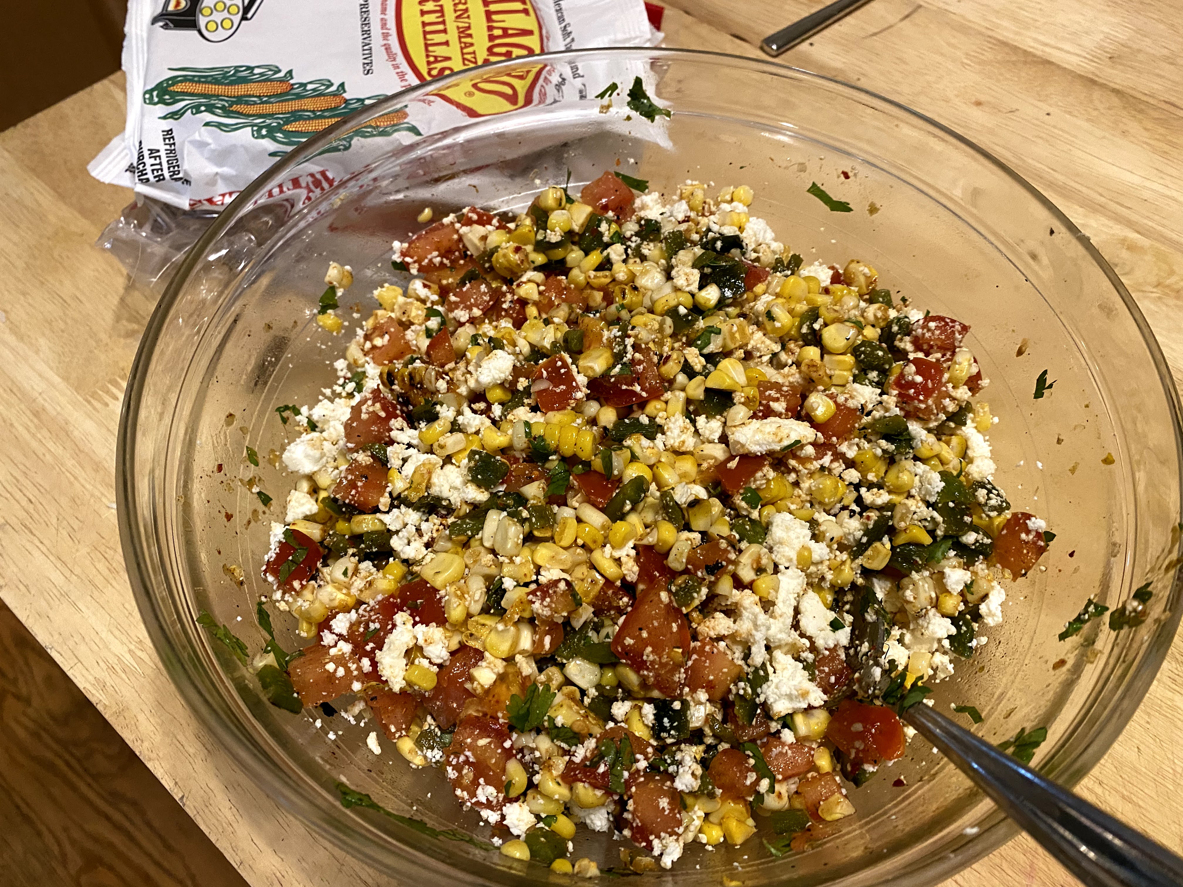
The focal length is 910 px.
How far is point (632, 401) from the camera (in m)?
0.273
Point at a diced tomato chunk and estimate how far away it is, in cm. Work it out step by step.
Pixel: (654, 640)
Opposite edges: (646, 592), (665, 694)
Size in pixels = sqrt((665 - 646)**2 + (694 - 592)**2) = 104 px
Physical size ~ 2.7 cm
Distance = focal length * physical size / size in pixels = 910 * 2.7 / 104 = 23.6 cm
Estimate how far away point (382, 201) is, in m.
0.320
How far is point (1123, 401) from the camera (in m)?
0.266
